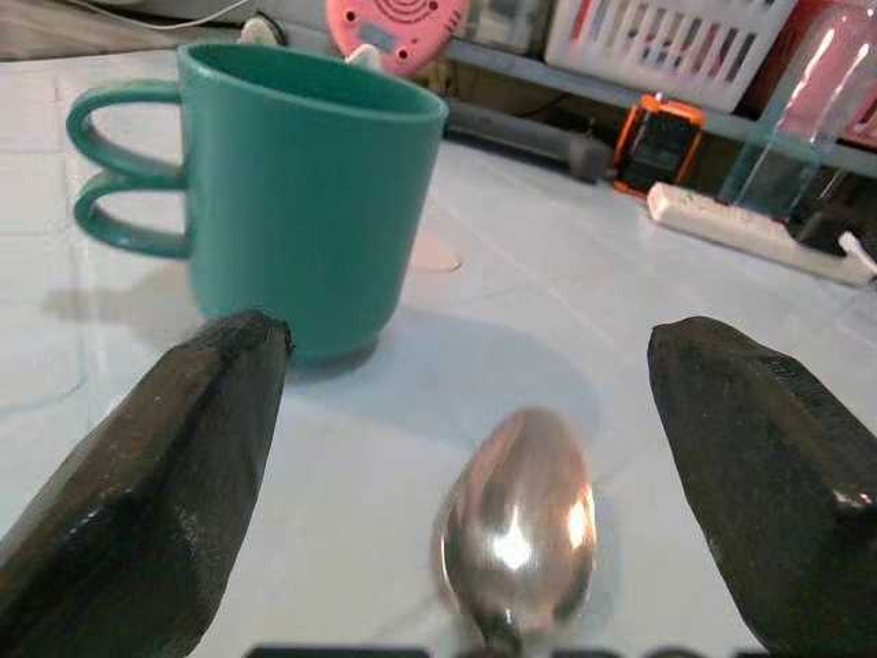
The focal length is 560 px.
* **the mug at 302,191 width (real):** 0.102 metres
